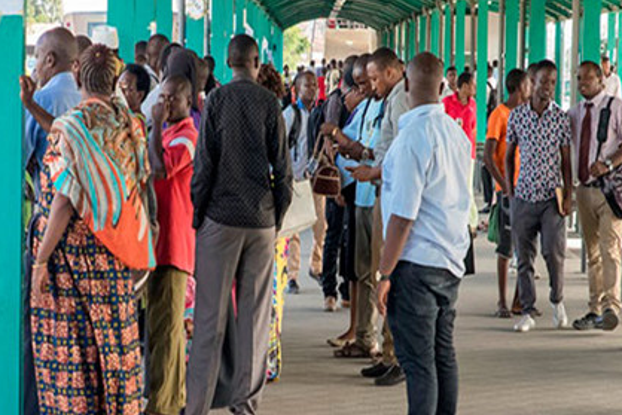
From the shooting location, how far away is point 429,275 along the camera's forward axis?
697 centimetres

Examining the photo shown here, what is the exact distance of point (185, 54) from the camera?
8.03 m

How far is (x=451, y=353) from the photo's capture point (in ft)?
23.4

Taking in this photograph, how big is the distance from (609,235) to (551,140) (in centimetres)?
89

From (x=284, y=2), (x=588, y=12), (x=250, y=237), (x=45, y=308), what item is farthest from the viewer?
(x=284, y=2)

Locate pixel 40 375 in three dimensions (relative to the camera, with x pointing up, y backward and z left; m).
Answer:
(-0.72, -6.57, 1.16)

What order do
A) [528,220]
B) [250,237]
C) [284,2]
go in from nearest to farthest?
[250,237] → [528,220] → [284,2]

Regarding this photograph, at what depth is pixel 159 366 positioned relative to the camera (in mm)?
8121

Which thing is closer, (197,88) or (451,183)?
(451,183)

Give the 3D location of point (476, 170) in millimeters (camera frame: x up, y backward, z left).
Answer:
(566, -23207, -2523)

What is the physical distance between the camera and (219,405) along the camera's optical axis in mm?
8216

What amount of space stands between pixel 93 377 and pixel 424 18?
35.2 m

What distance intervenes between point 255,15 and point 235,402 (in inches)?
1177

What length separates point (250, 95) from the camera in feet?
25.7

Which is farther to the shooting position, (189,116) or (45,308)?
(189,116)

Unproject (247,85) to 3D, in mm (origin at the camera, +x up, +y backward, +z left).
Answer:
(629, -7870, 326)

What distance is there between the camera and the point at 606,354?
35.3 feet

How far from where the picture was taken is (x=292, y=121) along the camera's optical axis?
43.1 ft

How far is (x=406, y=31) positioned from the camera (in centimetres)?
4635

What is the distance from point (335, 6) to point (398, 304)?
131ft

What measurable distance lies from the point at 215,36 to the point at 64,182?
18425mm

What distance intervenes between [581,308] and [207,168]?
6026 mm
